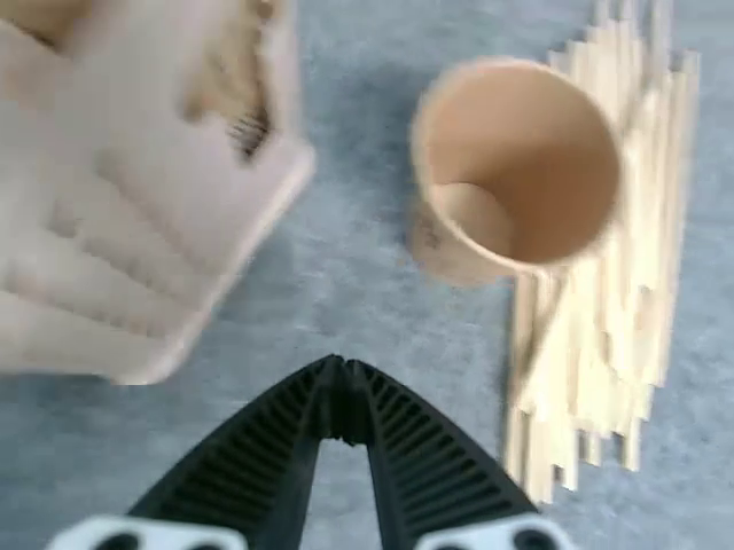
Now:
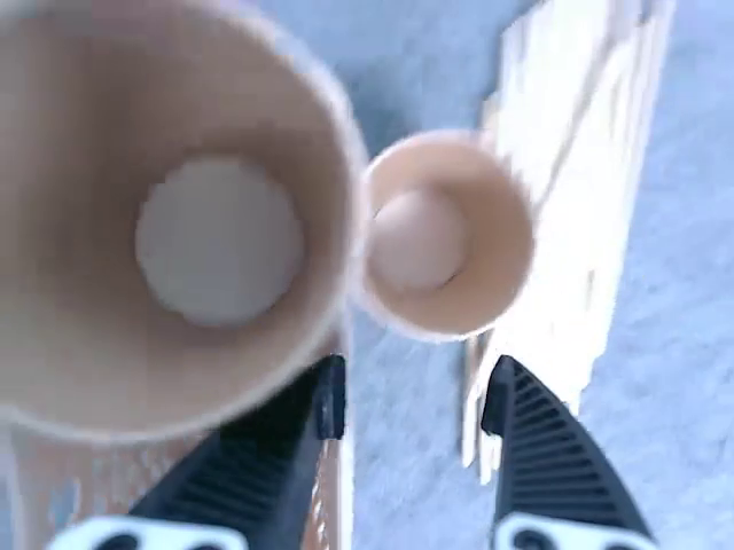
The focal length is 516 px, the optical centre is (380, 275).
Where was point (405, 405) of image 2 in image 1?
hidden
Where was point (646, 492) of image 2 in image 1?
out of view
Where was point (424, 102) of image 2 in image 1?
hidden
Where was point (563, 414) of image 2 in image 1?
on the gripper
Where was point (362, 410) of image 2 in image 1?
hidden
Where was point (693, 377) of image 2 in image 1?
out of view
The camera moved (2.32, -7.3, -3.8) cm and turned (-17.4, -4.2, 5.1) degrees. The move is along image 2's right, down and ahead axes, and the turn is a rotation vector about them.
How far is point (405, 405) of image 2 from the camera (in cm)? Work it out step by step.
Same point in image 1: hidden, so can't triangulate
Estimated depth ~ 27.7 cm
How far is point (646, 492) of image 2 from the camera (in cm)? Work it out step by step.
Same point in image 1: out of view, so can't triangulate
Estimated depth ~ 28.1 cm
